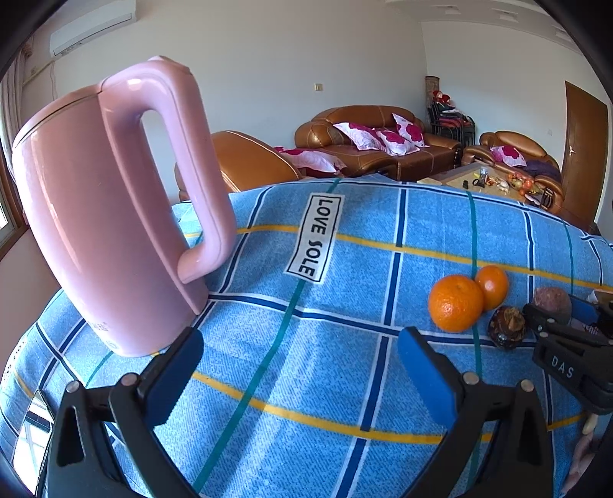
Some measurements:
Point (425, 309) is how far from the camera? [meters] Answer in a sentence. -> It's about 0.173 m away.
Could you estimate how far the pink kettle near (111, 214) is from the camera? [meters] Tell me briefly. -> 0.115 m.
Point (248, 449) is how far from the camera? [meters] Tell me briefly. -> Roughly 0.105 m.
What's the difference between how far the blue checked cloth near (345, 245) is and how far point (205, 271) is from the camera? [meters] Answer in a sentence. -> It's 0.041 m deeper.
